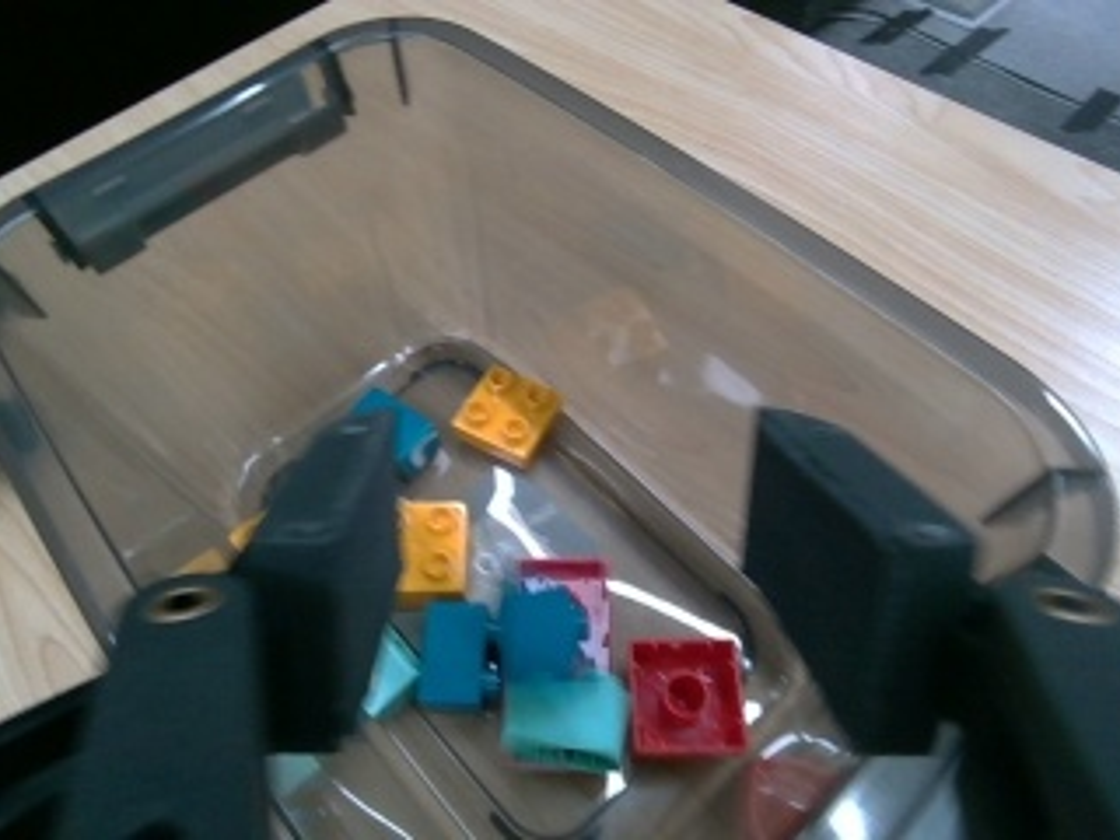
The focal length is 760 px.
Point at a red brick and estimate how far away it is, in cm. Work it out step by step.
Pixel: (684, 694)
Edge pixels: (684, 637), (690, 759)
Span in pixels = sqrt((690 - 684)**2 + (759 - 637)**2) = 122 px
Physical span ~ 3.4 cm
Distance = focal length * physical span / span in pixels = 760 * 3.4 / 122 = 21.2 cm
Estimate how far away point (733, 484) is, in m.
0.277
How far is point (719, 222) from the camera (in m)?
0.181
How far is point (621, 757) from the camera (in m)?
0.217
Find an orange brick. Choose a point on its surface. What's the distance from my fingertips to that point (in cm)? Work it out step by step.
Where the fingertips would meet: pixel (572, 463), depth ~ 11.2 cm
Orange brick: pixel (509, 414), depth ~ 28.5 cm
Ahead = object depth - fingertip depth = 28.5 - 11.2 = 17.3 cm
Right of the fingertips ~ -1.0 cm
Down from the fingertips ~ -0.8 cm
Total distance = sqrt(ahead**2 + right**2 + down**2) = sqrt(17.3**2 + (-1.0)**2 + (-0.8)**2) = 17.3 cm
